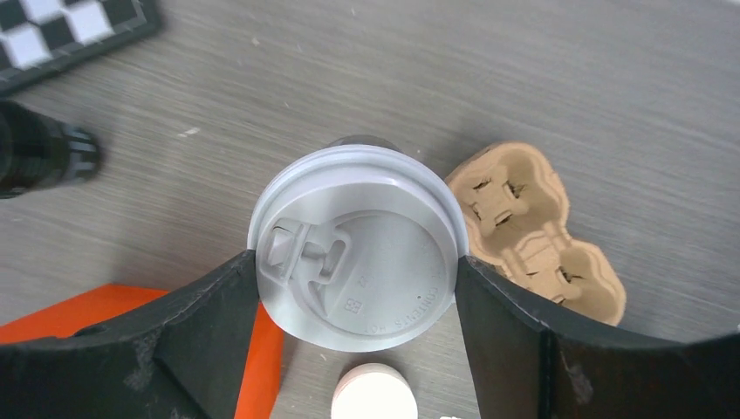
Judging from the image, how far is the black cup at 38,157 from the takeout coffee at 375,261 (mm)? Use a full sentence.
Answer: As the crow flies, the black cup at 38,157 to the takeout coffee at 375,261 is 345 millimetres.
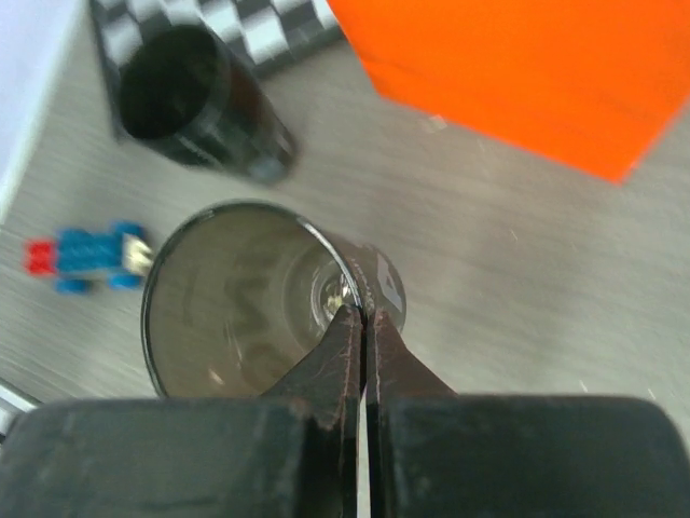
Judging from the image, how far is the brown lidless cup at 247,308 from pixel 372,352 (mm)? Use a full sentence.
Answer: As the crow flies, the brown lidless cup at 247,308 to pixel 372,352 is 110 millimetres.
